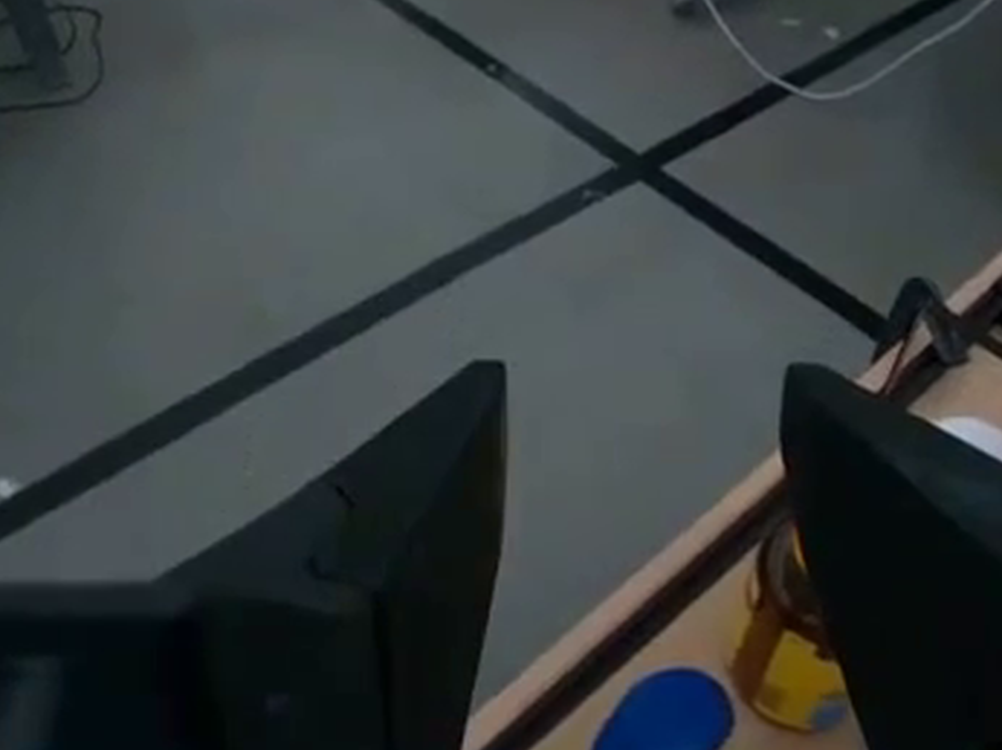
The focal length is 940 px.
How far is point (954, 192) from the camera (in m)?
2.267
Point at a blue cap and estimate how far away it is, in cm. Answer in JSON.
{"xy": [687, 719], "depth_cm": 39.3}
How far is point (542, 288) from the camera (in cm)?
195.8
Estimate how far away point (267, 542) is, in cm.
6.5
